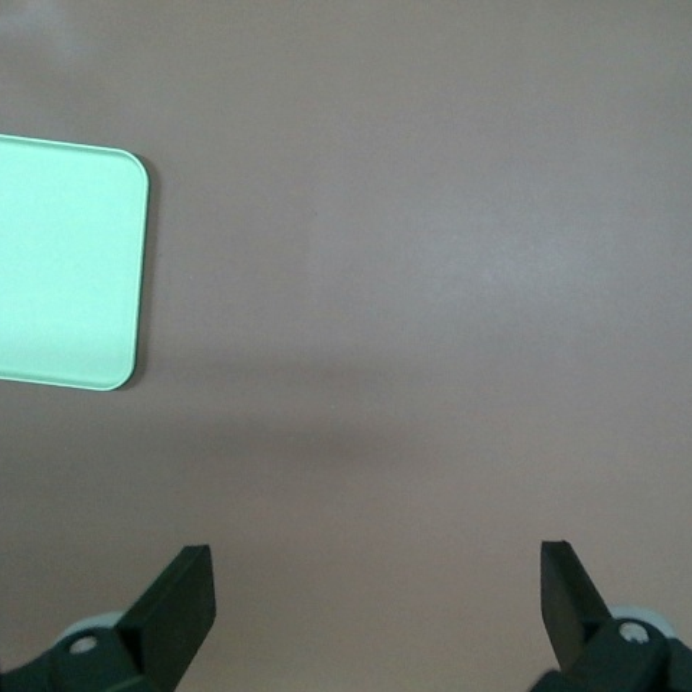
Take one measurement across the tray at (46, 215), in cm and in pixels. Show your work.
True size ≈ 26.7 cm
Opposite edges: (32, 380), (50, 142)
Size in the image = √((50 - 32)² + (380 - 142)²) = 239 px
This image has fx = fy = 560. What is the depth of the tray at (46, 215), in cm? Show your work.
Depth = focal length · true size / size in the image = 560 · 26.7 / 239 = 62.6 cm
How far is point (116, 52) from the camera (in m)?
0.60
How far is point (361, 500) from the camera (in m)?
0.65
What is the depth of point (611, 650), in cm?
9.9
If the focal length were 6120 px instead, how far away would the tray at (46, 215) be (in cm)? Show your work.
Depth = focal length · true size / size in the image = 6120 · 26.7 / 239 = 683.7 cm
